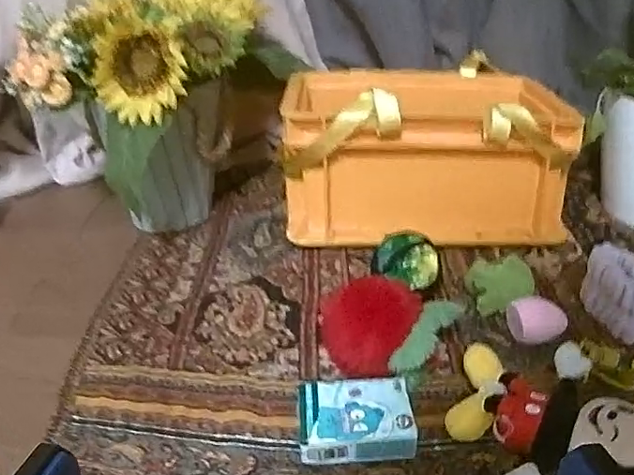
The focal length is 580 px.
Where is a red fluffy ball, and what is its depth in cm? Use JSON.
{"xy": [369, 319], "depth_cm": 39.6}
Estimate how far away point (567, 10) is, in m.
0.682
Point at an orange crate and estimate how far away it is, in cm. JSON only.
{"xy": [425, 173], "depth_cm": 54.1}
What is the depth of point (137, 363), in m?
0.440
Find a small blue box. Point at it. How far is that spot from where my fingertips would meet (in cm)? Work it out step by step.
Where the fingertips would meet: at (318, 433), depth ≈ 13.1 cm
Small blue box: at (356, 422), depth ≈ 34.7 cm
Forward = object depth − fingertip depth = 34.7 − 13.1 = 21.6 cm
Right of the fingertips ≈ 2.3 cm
Down from the fingertips ≈ 5.0 cm
Total distance = √(forward² + right² + down²) = √(21.6² + 2.3² + 5.0²) = 22.3 cm
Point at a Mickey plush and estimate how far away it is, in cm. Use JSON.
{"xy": [570, 426], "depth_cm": 31.8}
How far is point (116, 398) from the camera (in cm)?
40.6
